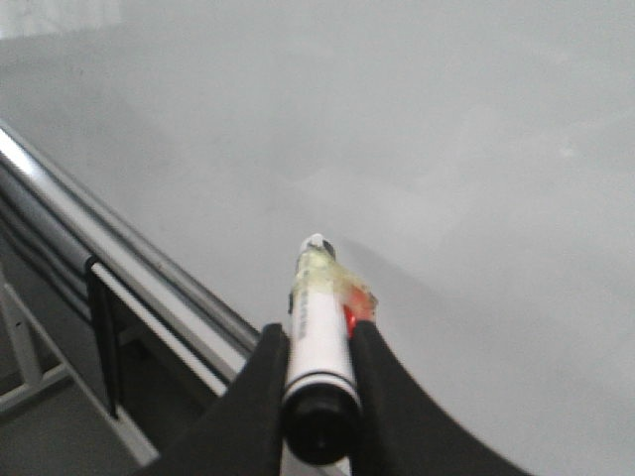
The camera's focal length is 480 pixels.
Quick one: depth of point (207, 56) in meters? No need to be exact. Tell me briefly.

Close to 0.28m.

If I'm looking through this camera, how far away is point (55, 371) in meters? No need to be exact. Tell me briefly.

It's roughly 1.29m from the lens.

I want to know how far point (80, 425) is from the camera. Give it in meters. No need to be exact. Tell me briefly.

Roughly 1.23m.

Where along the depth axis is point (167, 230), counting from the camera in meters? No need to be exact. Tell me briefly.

The depth is 0.40m.

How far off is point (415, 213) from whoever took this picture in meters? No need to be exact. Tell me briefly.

Estimated at 0.22m.

